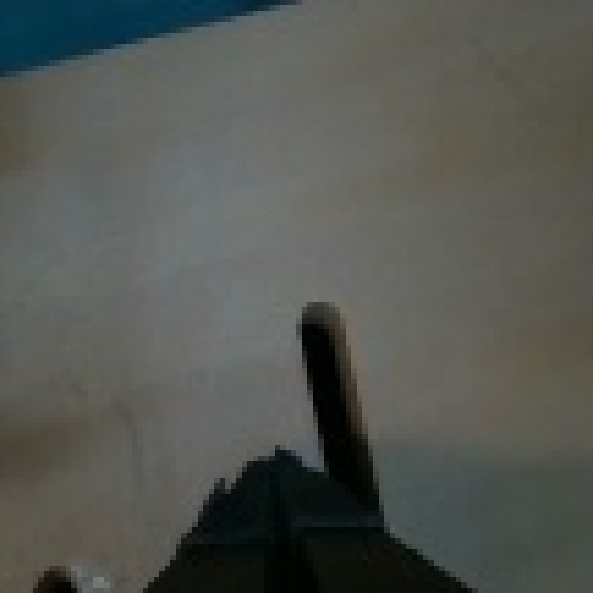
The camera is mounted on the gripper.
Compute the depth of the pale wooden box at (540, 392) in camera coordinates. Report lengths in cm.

14.7 cm

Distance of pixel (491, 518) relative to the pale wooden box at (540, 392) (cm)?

1.8 cm

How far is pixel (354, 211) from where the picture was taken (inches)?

5.8 in

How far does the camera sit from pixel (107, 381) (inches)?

5.3 in

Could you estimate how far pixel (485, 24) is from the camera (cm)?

16.0 cm

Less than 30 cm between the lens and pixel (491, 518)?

yes

